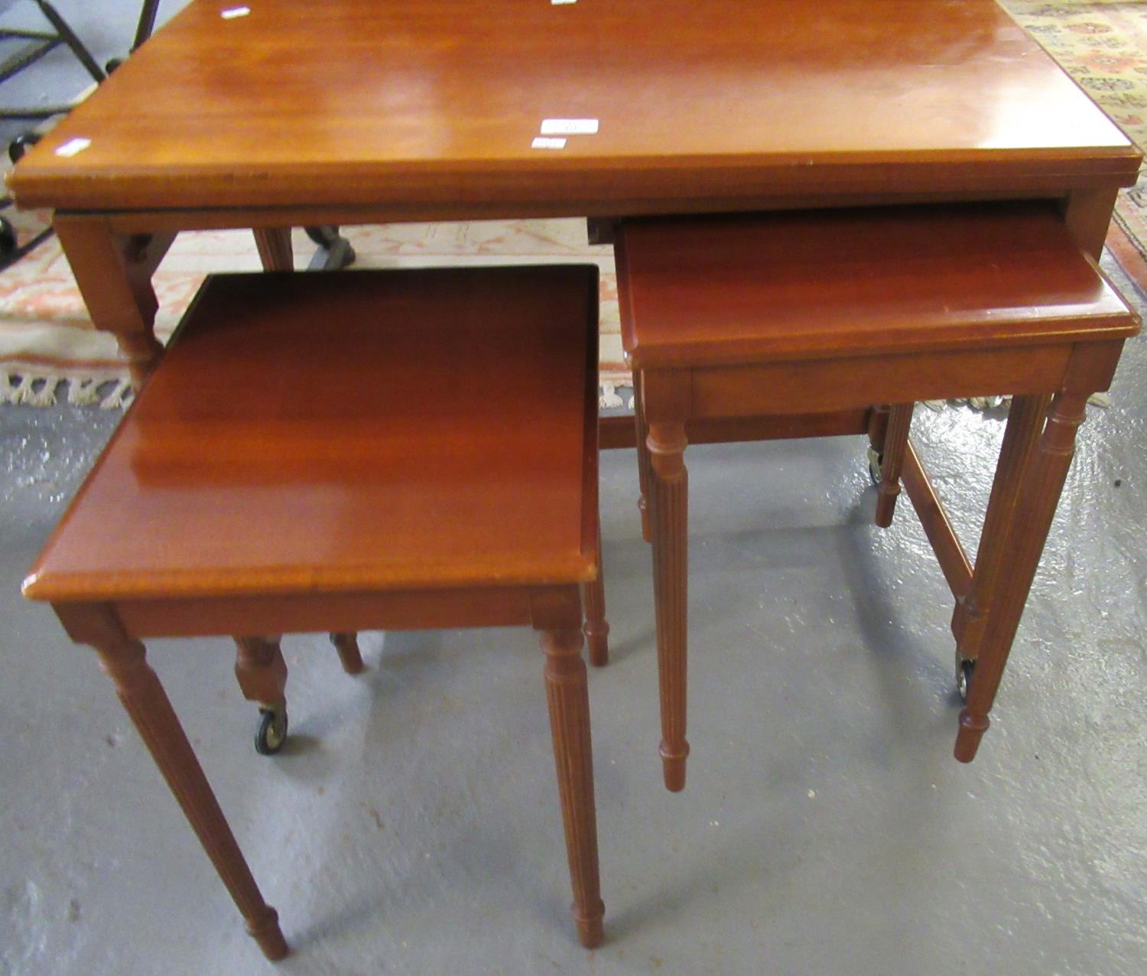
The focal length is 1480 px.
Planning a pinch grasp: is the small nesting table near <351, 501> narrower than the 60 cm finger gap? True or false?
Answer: true
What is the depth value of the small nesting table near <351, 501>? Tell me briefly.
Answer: The depth of the small nesting table near <351, 501> is 101.5 cm.
